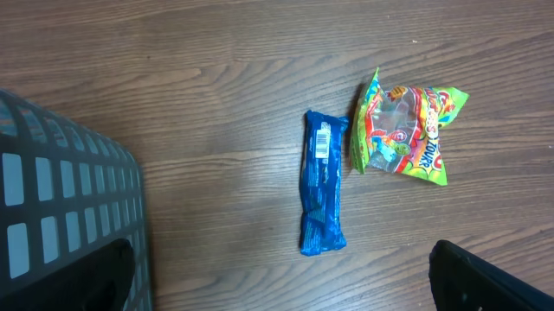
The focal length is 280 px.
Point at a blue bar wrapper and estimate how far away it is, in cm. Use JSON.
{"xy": [322, 238], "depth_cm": 36.7}
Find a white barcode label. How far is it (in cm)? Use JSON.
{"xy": [322, 133], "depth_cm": 37.0}
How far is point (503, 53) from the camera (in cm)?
42.0
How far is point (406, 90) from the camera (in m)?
0.37
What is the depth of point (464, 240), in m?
0.40
